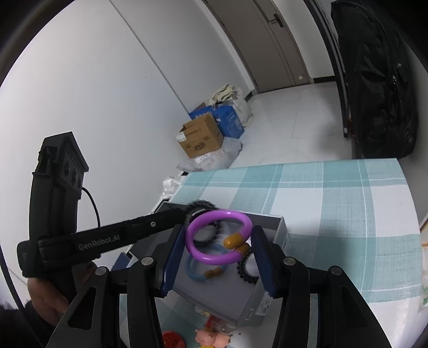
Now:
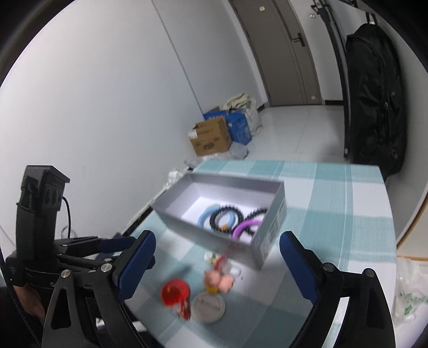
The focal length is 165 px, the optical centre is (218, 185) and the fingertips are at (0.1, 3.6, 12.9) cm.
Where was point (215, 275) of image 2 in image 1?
[206, 337]
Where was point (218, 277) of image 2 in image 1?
[211, 338]
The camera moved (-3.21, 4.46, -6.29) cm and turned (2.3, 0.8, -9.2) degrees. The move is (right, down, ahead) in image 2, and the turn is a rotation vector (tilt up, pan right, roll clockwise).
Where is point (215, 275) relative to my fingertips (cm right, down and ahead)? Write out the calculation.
In image 1: (206, 337)
Lens distortion: too large to triangulate
Estimated depth ≈ 16.6 cm
Right of the camera ≈ -0.4 cm
Down from the camera ≈ 10.0 cm
Offset = (right, down, depth) - fingertips = (-0.4, 10.0, 16.6) - (0.1, 3.6, 12.9) = (-0.5, 6.4, 3.7) cm
If I closed now, would that point be between the fingertips? no
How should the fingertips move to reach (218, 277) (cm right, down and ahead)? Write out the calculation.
In image 1: (211, 338)
Lens distortion: too large to triangulate
Estimated depth ≈ 16.4 cm
Right of the camera ≈ 0.0 cm
Down from the camera ≈ 10.2 cm
Offset = (right, down, depth) - fingertips = (0.0, 10.2, 16.4) - (0.1, 3.6, 12.9) = (-0.1, 6.6, 3.5) cm
If I closed now, would that point be between the fingertips? no
